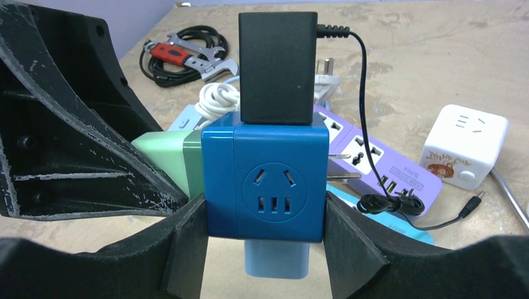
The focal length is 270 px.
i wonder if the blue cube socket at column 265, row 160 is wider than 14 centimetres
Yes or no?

no

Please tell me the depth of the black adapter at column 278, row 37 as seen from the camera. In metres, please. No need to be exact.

From where the picture was taken, the black adapter at column 278, row 37 is about 0.12 metres away.

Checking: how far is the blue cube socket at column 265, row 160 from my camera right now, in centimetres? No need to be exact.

Measured from the camera, the blue cube socket at column 265, row 160 is 12 centimetres away.

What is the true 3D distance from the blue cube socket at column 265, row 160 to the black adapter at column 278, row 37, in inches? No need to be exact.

The straight-line distance between the blue cube socket at column 265, row 160 and the black adapter at column 278, row 37 is 2 inches.

